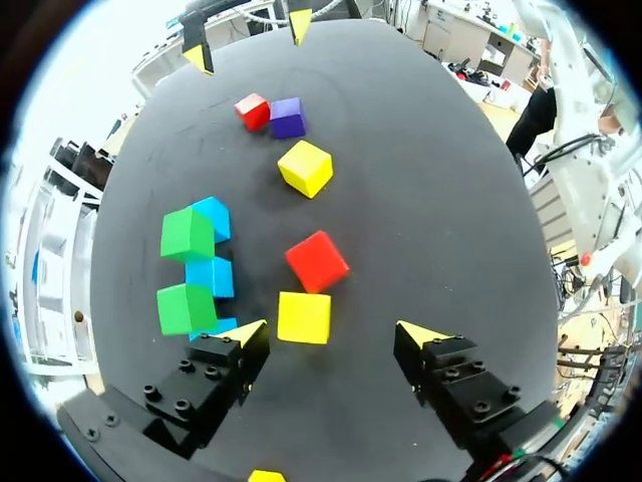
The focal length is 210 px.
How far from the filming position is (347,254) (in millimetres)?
162

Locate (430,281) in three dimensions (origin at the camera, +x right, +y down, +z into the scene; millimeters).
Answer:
(79, 28, 151)

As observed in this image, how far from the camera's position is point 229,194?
18.4cm

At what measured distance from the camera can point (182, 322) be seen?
0.319 feet

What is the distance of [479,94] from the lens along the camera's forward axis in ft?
3.50

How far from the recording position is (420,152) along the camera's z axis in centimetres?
18.3

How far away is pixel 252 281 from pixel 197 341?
0.311ft

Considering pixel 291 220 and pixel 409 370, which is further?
pixel 291 220

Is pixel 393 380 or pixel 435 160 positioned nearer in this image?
pixel 393 380

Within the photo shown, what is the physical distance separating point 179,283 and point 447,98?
0.39 metres

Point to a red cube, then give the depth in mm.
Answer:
(318, 261), 132 mm

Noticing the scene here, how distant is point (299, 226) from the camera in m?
0.17

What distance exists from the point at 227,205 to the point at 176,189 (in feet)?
0.30

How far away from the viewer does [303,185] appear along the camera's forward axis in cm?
15.9

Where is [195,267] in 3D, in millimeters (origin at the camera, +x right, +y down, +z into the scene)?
(-103, 17, 137)

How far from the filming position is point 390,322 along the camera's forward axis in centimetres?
14.6

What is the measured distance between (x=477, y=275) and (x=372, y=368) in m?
0.12

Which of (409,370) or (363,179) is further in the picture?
(363,179)
